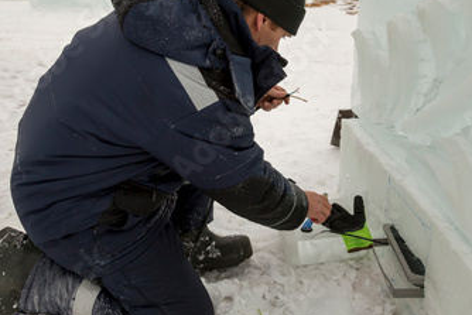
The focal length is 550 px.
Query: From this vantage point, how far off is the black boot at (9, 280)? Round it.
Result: roughly 155 cm
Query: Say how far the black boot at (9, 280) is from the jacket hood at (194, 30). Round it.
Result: roughly 91 cm
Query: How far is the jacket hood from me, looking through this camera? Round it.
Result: roughly 132 cm
